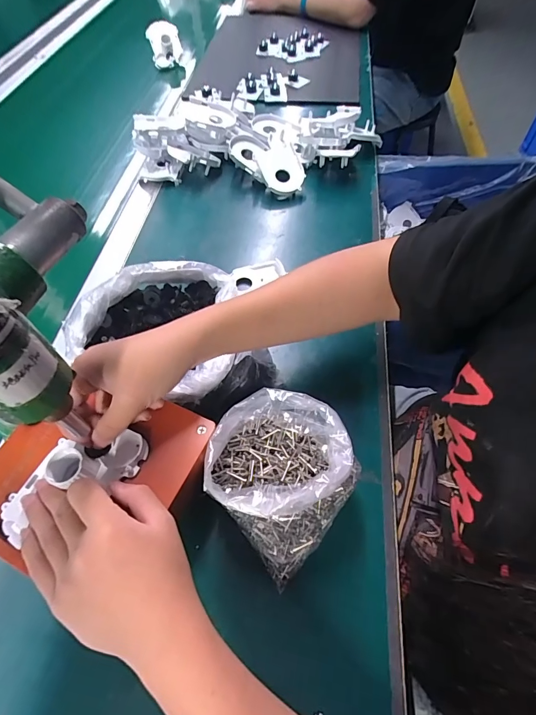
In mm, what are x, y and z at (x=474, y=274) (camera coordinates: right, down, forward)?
(152, -61, 273)

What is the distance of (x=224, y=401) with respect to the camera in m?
0.379

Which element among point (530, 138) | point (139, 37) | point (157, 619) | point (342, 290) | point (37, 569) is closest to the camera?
point (157, 619)

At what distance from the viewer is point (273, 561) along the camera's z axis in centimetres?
30.0

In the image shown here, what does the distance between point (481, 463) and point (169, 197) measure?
21.86 inches

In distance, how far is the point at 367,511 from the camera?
33.5 centimetres

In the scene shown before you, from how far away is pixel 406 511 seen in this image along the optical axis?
13.81 inches

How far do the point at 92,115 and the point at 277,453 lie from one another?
0.999 m

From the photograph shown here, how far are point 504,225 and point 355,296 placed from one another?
12.2 centimetres

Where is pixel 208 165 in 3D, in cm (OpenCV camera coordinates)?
(-9.5, -30.6, 59.2)

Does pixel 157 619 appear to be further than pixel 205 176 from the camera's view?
No

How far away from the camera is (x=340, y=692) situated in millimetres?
273

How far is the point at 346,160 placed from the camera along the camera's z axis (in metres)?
0.565

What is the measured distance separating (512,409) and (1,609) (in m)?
0.402

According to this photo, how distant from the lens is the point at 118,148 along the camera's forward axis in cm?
97.2

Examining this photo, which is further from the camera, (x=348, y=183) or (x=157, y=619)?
(x=348, y=183)

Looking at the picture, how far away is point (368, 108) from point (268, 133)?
12.11 inches

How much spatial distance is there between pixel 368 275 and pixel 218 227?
0.296 m

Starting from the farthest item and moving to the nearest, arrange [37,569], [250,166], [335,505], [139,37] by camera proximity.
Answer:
1. [139,37]
2. [250,166]
3. [335,505]
4. [37,569]

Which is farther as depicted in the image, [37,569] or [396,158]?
[396,158]

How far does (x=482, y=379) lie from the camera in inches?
9.48

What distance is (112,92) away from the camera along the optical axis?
88.4 centimetres

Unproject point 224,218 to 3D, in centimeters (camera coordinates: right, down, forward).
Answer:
(-6.6, -21.0, 56.4)
